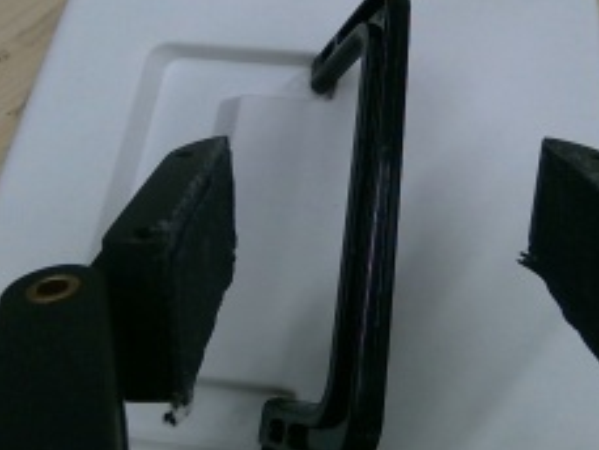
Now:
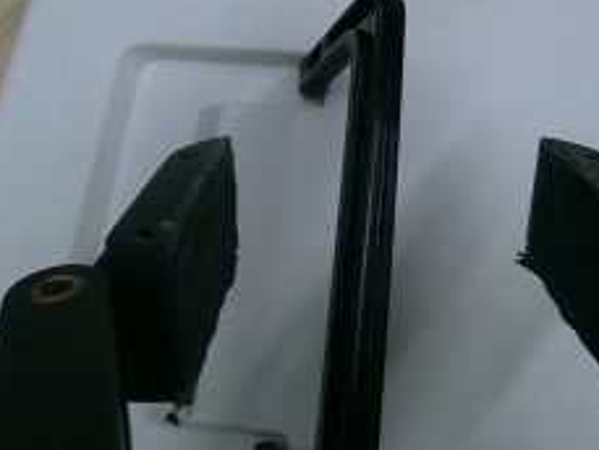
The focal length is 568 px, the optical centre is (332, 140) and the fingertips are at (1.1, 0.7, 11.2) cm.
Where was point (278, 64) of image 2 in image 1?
[292, 63]
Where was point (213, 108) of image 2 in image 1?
[232, 100]
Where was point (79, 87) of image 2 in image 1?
[110, 80]
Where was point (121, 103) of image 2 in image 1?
[147, 97]
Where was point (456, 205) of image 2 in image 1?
[453, 208]
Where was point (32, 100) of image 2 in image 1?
[67, 90]
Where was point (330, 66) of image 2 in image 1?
[342, 59]
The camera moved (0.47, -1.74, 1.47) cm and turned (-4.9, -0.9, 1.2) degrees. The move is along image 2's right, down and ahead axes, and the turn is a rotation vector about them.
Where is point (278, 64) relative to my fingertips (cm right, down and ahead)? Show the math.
Same point in image 1: (292, 63)
Lens distortion: small
Without the rotation = (292, 63) rotated by (4.9, 0.9, -1.2) degrees = (298, 14)
Parallax in y = 14 - 64 = -50 px
Pixels from centre = 14 - 140 = -126 px
Depth = (focal length × move down - pixels from centre × move ahead) / parallax = (568 × (-1.74) - (-126) × 1.47) / (-50) = (-988.32 - (-185.22)) / (-50) = -803.1 / (-50) = 16.1 cm
Right of the camera = (x - centre x) × depth / focal length = (278 - 332) × 16.1 / 568 = -1.5 cm
Down from the camera = (y - centre y) × depth / focal length = (64 - 140) × 16.1 / 568 = -2.2 cm
From the fingertips = (right, down, depth) - fingertips = (-1.5, -2.2, 16.1) - (1.1, 0.7, 11.2) = (-2.6, -2.9, 4.9) cm
Between the fingers? no
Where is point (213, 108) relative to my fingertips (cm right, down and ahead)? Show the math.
Same point in image 1: (232, 100)
Lens distortion: small
Without the rotation = (232, 100) rotated by (4.9, 0.9, -1.2) degrees = (239, 53)
Parallax in y = 53 - 108 = -55 px
Pixels from centre = 53 - 140 = -87 px
Depth = (focal length × move down - pixels from centre × move ahead) / parallax = (568 × (-1.74) - (-87) × 1.47) / (-55) = (-988.32 - (-127.89)) / (-55) = -860.43 / (-55) = 15.6 cm
Right of the camera = (x - centre x) × depth / focal length = (213 - 332) × 15.6 / 568 = -3.3 cm
Down from the camera = (y - centre y) × depth / focal length = (108 - 140) × 15.6 / 568 = -0.9 cm
From the fingertips = (right, down, depth) - fingertips = (-3.3, -0.9, 15.6) - (1.1, 0.7, 11.2) = (-4.4, -1.6, 4.4) cm
Between the fingers? no
